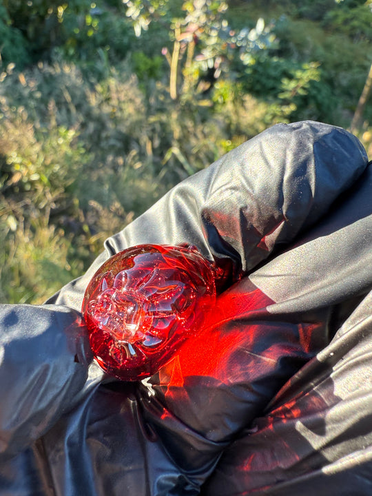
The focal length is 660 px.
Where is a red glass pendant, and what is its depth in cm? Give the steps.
Position in the image: (147, 306)
Edges: (98, 363), (196, 250)
Span in the image = √((196 - 98)² + (363 - 250)²) = 150 px
True span ≈ 2.4 cm
Depth = focal length · true span / span in the image = 660 · 2.4 / 150 = 10.6 cm
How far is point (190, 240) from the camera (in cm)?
11.4
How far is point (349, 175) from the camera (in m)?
0.102
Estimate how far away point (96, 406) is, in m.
0.110
